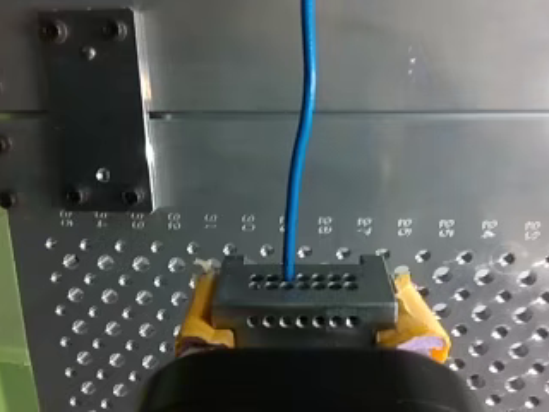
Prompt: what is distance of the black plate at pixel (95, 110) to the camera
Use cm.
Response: 26.2 cm

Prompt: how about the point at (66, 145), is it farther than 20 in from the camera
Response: No

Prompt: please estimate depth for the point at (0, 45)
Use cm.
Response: 26.5 cm

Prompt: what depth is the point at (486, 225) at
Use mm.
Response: 249 mm

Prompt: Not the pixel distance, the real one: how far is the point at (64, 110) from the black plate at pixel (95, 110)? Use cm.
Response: 1.7 cm

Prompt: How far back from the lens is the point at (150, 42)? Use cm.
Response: 25.3 cm

